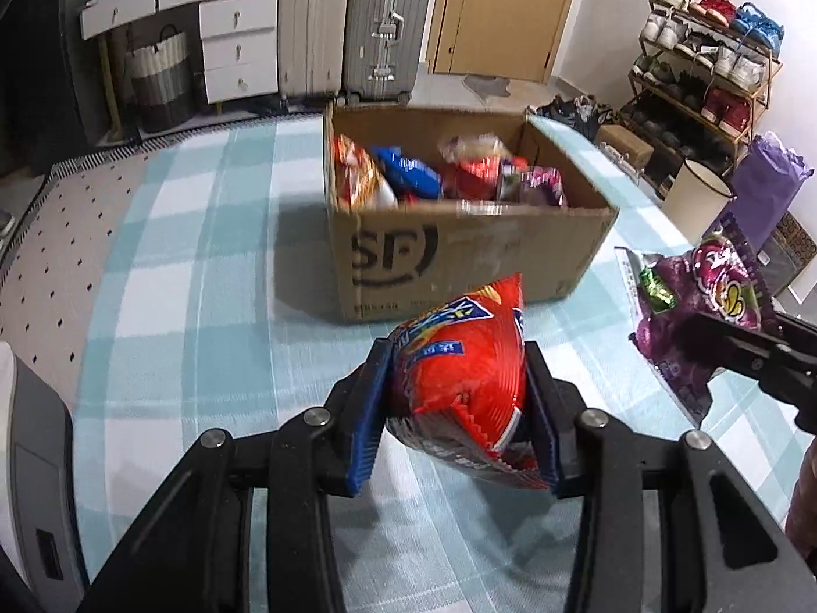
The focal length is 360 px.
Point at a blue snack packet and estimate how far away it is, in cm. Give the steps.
Position in the image: (405, 174)
Edge pixels: (394, 189), (414, 158)
Apparent size = √((414 - 394)² + (189 - 158)²) = 37 px
Real size ≈ 2.9 cm
Depth = focal length × real size / apparent size = 360 × 2.9 / 37 = 28.2 cm
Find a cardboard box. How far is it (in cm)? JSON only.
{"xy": [402, 263], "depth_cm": 21.7}
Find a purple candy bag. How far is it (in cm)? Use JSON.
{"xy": [715, 278], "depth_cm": 13.8}
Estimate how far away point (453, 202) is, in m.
0.293
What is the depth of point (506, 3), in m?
1.816
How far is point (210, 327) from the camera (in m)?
0.223
